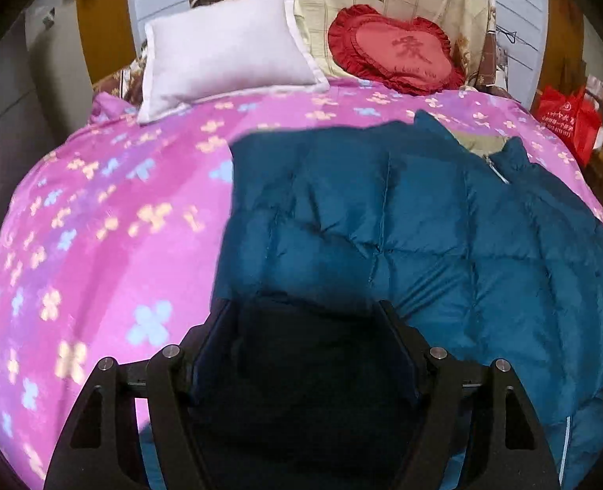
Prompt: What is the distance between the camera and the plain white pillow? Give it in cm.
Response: Roughly 38.0 centimetres from the viewpoint.

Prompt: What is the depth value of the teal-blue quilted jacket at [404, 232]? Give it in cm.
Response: 13.8 centimetres or so.

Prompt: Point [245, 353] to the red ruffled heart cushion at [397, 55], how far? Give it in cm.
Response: Estimated: 78.2 centimetres.

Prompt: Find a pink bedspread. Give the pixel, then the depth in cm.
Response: [109, 224], 19.4 centimetres

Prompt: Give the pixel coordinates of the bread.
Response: I don't see any bread in this image.

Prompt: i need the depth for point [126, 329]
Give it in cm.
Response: Estimated at 13.1 centimetres.

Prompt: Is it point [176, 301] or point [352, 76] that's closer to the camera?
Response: The nearer one is point [176, 301].

